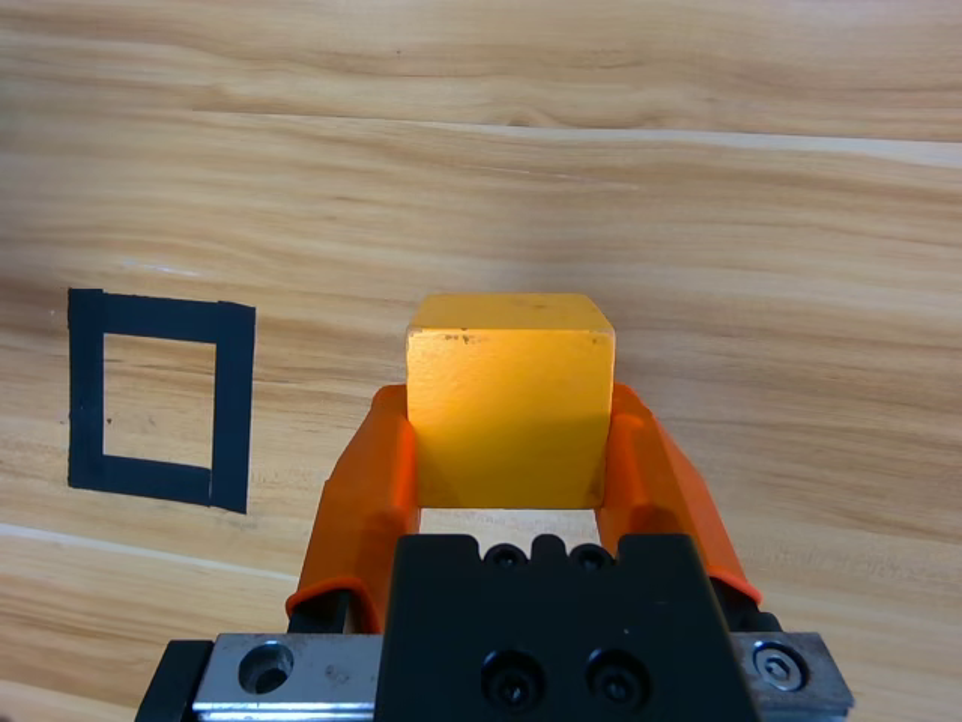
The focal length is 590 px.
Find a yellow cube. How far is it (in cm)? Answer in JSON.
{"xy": [508, 369], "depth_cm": 12.2}
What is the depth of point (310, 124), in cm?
26.2
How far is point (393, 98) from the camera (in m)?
0.255
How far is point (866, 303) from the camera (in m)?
0.234
